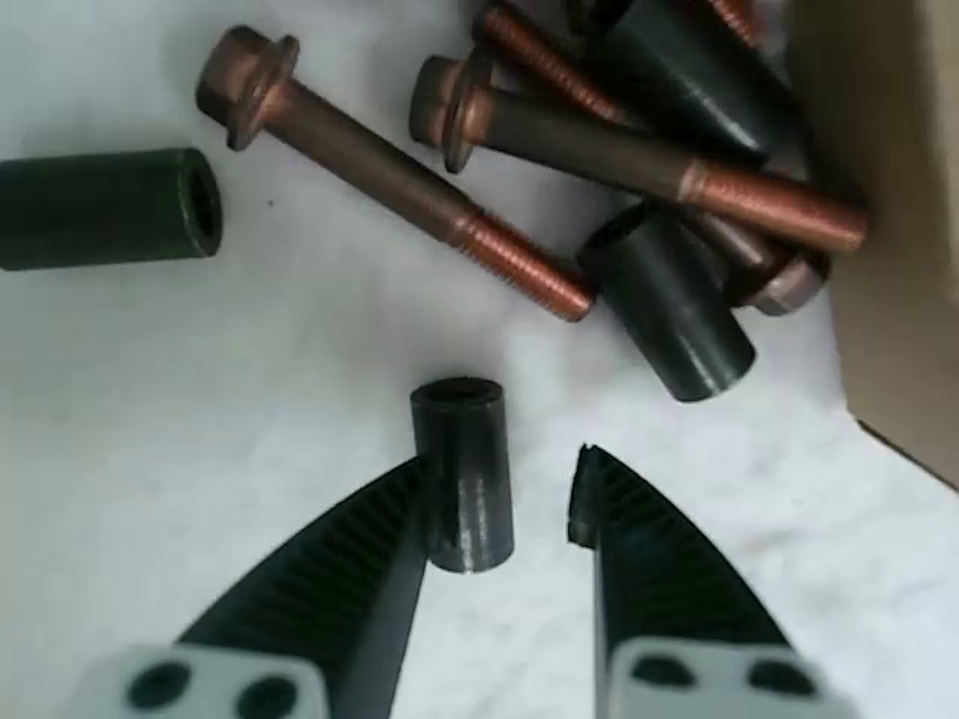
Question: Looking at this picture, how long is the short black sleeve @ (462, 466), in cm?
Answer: roughly 4.1 centimeters

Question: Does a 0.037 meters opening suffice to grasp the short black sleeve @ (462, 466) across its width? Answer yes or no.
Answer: yes

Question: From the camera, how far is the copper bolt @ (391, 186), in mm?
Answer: roughly 122 millimeters

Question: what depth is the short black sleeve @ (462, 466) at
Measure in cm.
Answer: roughly 13.6 centimeters

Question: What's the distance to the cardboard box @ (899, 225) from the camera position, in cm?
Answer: roughly 11.7 centimeters

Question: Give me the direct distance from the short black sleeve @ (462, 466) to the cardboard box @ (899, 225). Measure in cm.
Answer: roughly 9.1 centimeters

